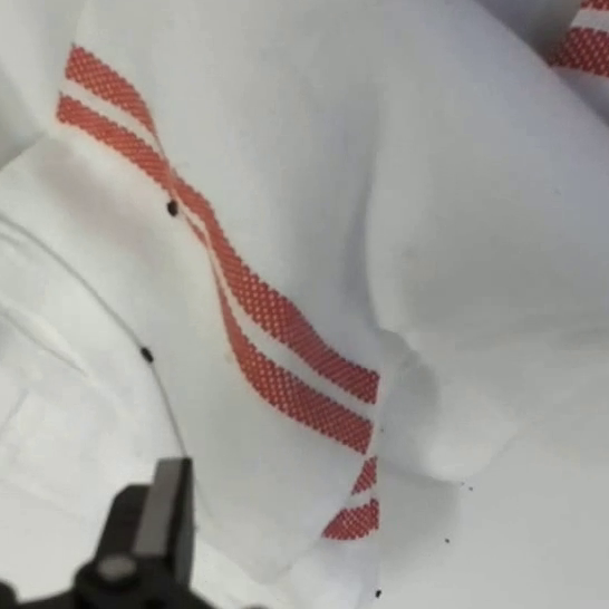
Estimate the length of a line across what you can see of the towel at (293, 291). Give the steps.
True size ≈ 18.4 cm
Endpoints: (67, 59), (469, 473)
Apparent size = sqrt((469 - 67)^2 + (473 - 59)^2) = 577 px
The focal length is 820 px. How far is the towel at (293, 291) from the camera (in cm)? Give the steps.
Distance from the camera = focal length * true size / apparent size = 820 * 18.4 / 577 = 26.1 cm
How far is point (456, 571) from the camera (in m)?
0.332
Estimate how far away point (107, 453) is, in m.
0.314
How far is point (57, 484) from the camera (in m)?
0.332
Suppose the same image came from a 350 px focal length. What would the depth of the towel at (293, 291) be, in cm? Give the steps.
Distance from the camera = focal length * true size / apparent size = 350 * 18.4 / 577 = 11.2 cm
